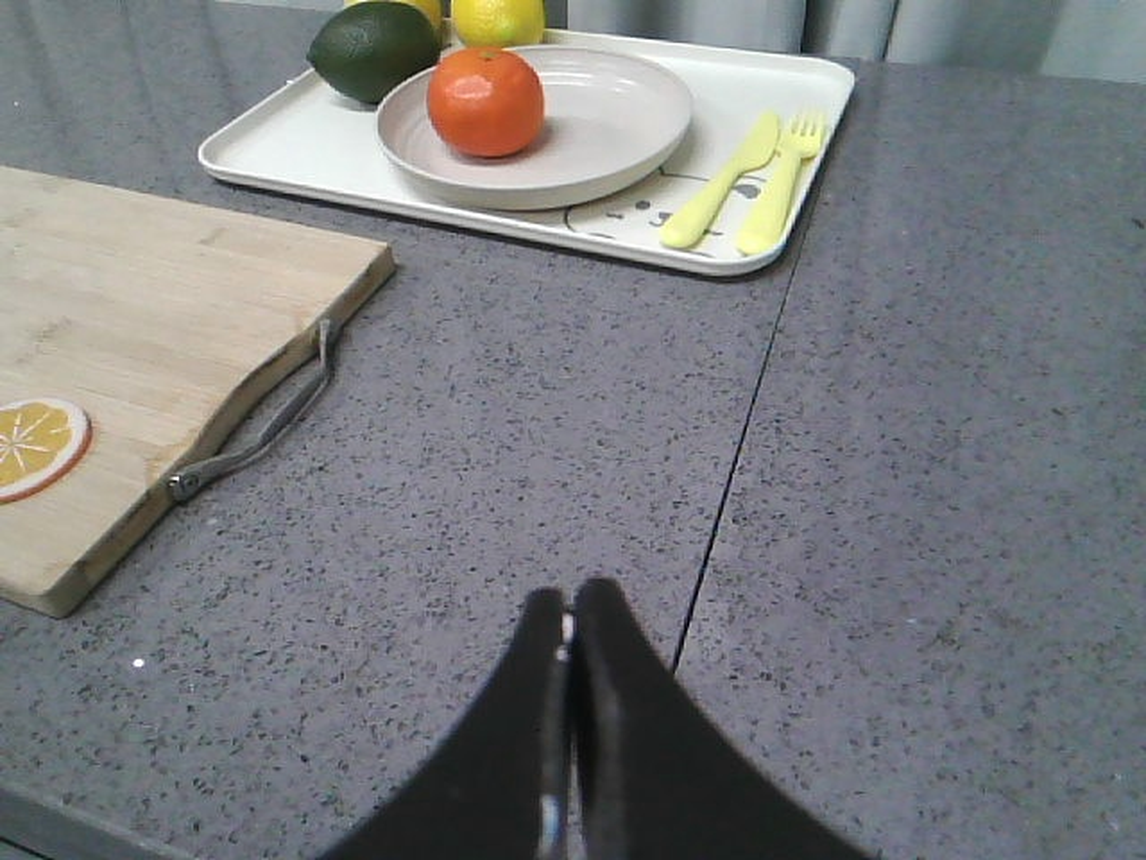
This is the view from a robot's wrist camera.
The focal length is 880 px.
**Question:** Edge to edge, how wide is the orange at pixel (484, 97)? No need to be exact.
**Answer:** ~7 cm

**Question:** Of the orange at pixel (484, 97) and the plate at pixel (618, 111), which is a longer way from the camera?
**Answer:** The plate

